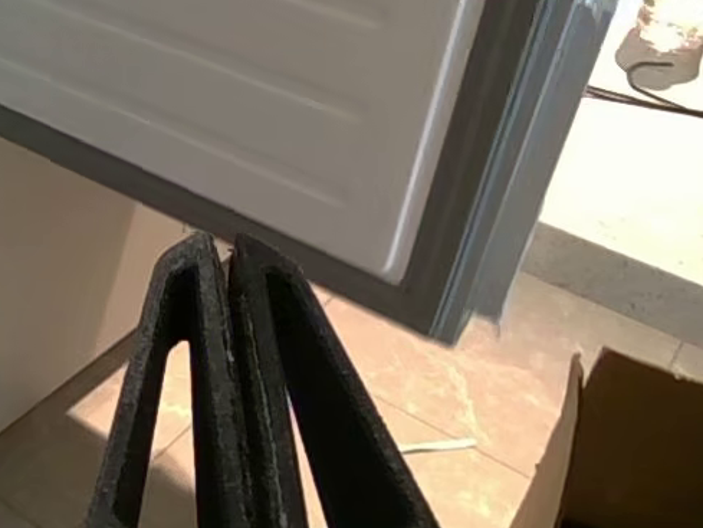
Which is the far one, pixel (414, 386) or pixel (81, 137)? -> pixel (414, 386)
Work out how far pixel (46, 455) is from the camera's viewpoint. (Unit: cm) -> 130.5 cm
How far away from the viewer does pixel (544, 150) sit? (Unit: cm) -> 46.9 cm
Tell me the distance from the viewpoint to pixel (130, 279). (Unit: cm) -> 133.6 cm
i need the depth for pixel (521, 64)
(Unit: cm) -> 42.5 cm
So how far is pixel (81, 137) from pixel (414, 386)? (Unit: cm) -> 112.2 cm
